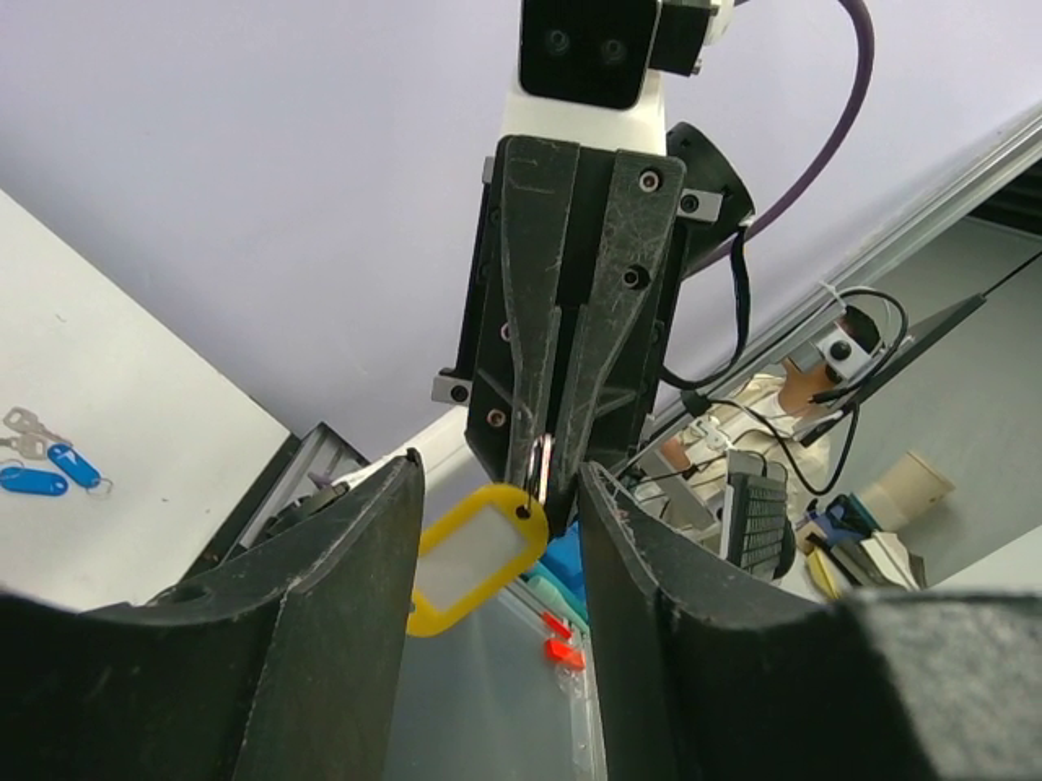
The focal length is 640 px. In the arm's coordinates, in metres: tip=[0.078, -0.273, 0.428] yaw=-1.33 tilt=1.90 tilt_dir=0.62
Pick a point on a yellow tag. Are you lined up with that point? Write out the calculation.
Yellow tag: pixel (494, 536)
Where the gripper would land if lowered vertically: (496, 471)
Gap right in the picture ≈ 0.008 m
Gap up in the picture ≈ -0.010 m
Picture right, in the arm's axes = (cos(yaw), sin(yaw)) = (cos(-1.33), sin(-1.33)) = (0.238, -0.971)
Picture up, in the arm's axes = (-sin(yaw), cos(yaw)) = (0.971, 0.238)
Move = gap right × picture right + gap up × picture up = 0.008 × (0.238, -0.971) + (-0.010) × (0.971, 0.238) = (-0.008, -0.010) m
New position = tip + move = (0.078, -0.273) + (-0.008, -0.010) = (0.070, -0.283) m
Length of the move = √((-0.008)² + (-0.010)²) = 0.013 m
Lined up (within 0.02 m)? 0.013 < 0.02, so yes
